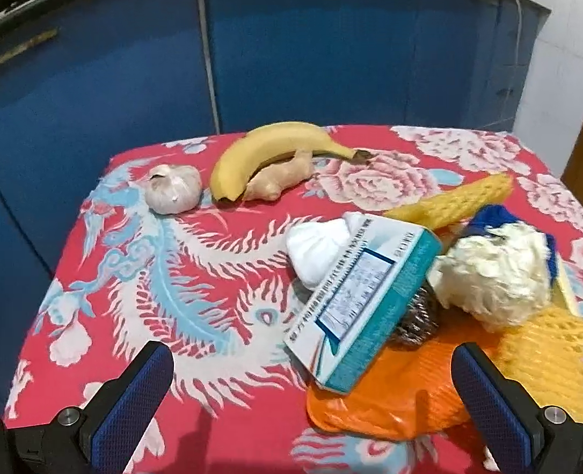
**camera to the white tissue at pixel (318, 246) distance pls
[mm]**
About 202 mm.

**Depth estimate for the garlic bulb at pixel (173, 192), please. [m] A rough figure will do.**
The garlic bulb at pixel (173, 192) sits about 0.27 m away.

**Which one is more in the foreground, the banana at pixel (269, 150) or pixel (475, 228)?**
That's pixel (475, 228).

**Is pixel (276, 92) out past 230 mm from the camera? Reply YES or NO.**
YES.

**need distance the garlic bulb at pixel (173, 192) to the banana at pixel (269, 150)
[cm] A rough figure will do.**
Estimated: 11 cm.

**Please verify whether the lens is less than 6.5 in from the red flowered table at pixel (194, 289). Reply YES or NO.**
NO.

